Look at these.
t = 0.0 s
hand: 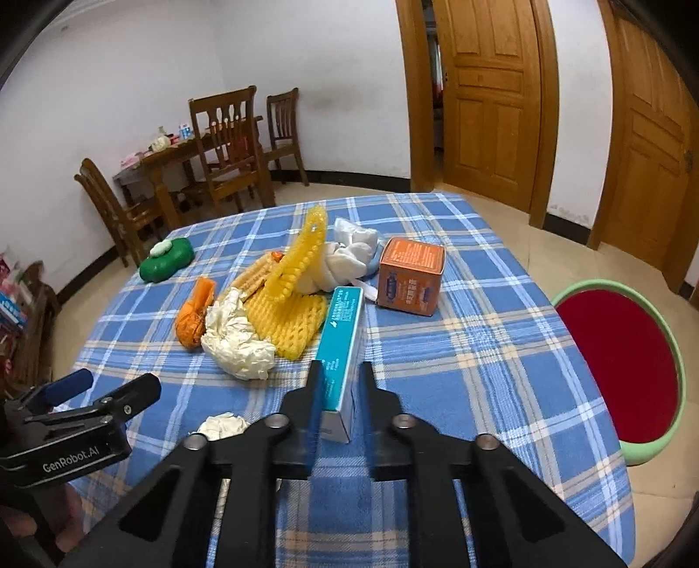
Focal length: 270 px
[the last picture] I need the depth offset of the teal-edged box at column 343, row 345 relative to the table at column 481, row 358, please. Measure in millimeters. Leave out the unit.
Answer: -32
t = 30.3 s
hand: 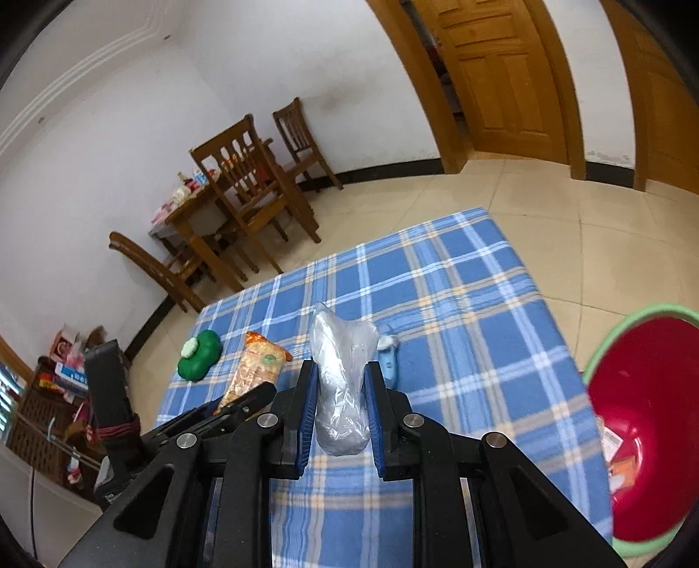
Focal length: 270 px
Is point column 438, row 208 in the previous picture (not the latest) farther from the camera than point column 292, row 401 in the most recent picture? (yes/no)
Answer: yes
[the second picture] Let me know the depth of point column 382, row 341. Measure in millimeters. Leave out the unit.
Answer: 248
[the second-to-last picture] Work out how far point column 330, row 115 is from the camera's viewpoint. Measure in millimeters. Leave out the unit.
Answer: 1776
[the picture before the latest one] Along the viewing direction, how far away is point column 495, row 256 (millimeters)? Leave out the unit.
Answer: 269
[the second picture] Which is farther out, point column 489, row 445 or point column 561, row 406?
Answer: point column 561, row 406
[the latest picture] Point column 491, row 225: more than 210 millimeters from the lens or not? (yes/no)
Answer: yes
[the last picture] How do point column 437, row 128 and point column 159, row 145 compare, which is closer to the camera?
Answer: point column 437, row 128
